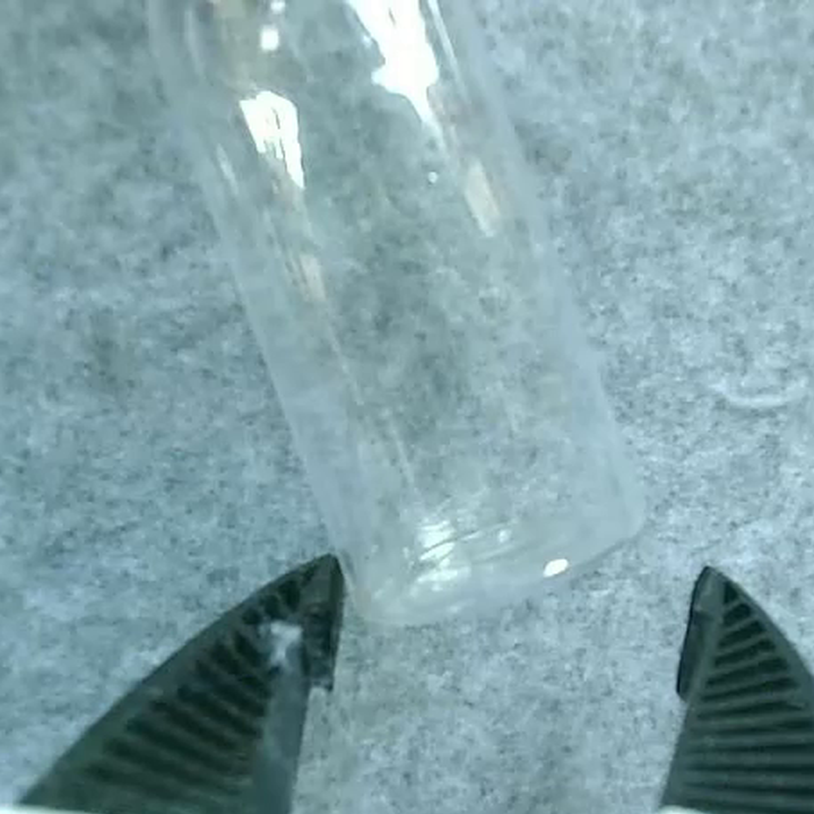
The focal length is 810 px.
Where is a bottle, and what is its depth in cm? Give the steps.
Pixel: (361, 169)
Edge pixels: (253, 326), (542, 226)
Apparent size = √((542 − 253)² + (326 − 226)²) = 306 px
True size ≈ 5.1 cm
Depth = focal length × true size / apparent size = 810 × 5.1 / 306 = 13.5 cm
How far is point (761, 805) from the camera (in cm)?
8.1
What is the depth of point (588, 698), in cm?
13.7
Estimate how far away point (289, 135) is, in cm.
12.6
